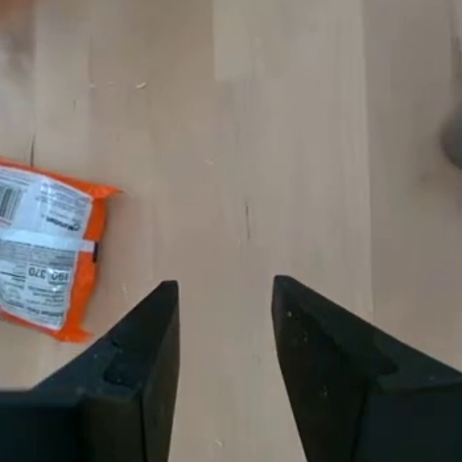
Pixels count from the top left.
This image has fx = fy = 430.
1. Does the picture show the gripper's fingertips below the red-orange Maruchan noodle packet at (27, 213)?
yes
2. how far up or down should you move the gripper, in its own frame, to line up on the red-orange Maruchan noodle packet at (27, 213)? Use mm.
down 29 millimetres
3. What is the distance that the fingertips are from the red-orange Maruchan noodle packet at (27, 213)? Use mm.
approx 203 millimetres
